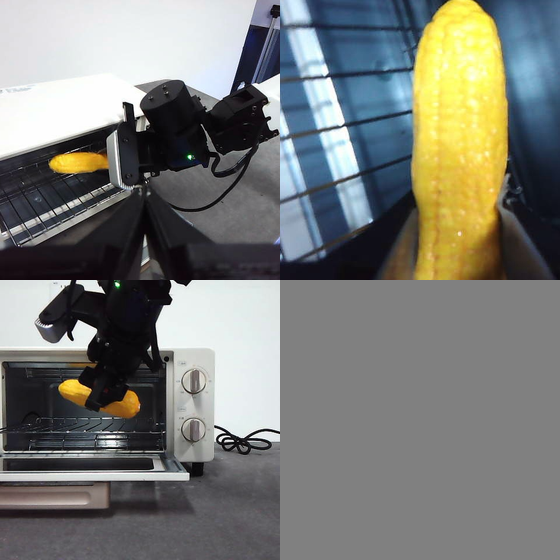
The point at (x=520, y=13) nearer to the lens than the corn at (x=457, y=126)? Reply YES or NO. NO.
The point at (x=453, y=256) nearer to the lens than the point at (x=551, y=37)? Reply YES or NO. YES.
The point at (x=390, y=156) nearer to the lens than the point at (x=319, y=257)? Reply YES or NO. NO.
How far away from the viewer does the point at (x=346, y=210) sit? Report lengths in inches. 9.2
the depth at the point at (x=368, y=7)? Report lengths in inches. 10.5
How far off is the point at (x=453, y=256) from the corn at (x=457, y=126)? Report lengths in inches. 1.6
